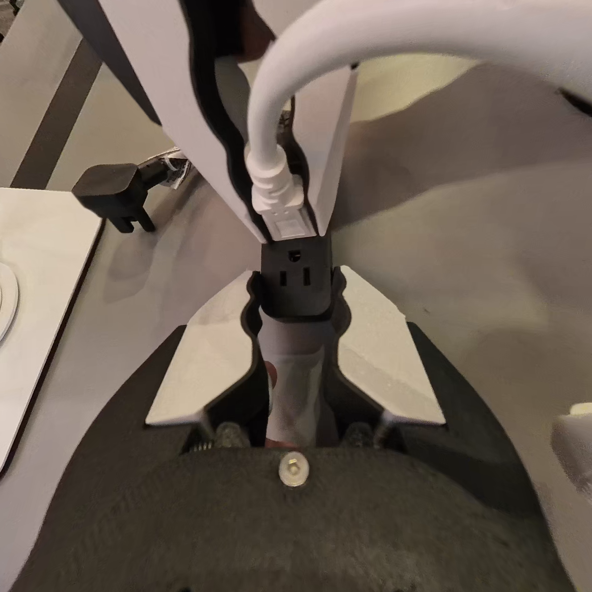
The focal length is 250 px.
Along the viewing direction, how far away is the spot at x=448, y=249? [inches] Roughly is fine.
6 inches from the camera.
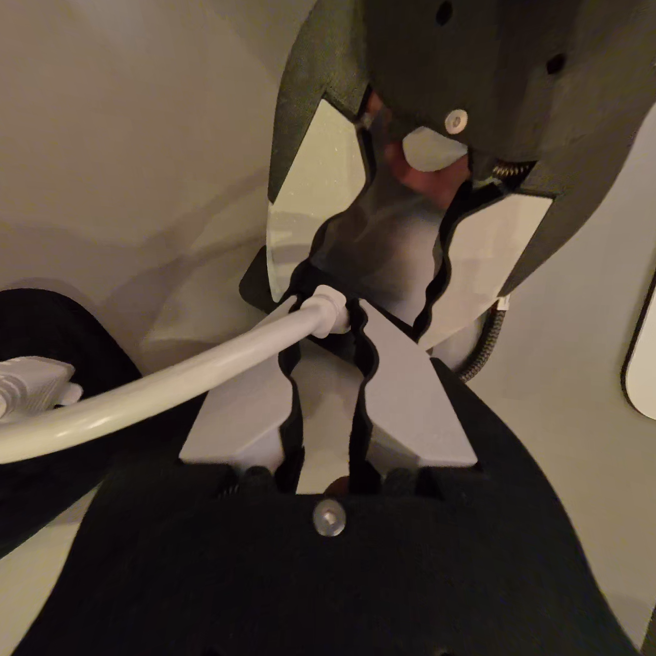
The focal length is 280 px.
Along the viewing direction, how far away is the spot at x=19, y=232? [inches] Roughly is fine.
7 inches from the camera.
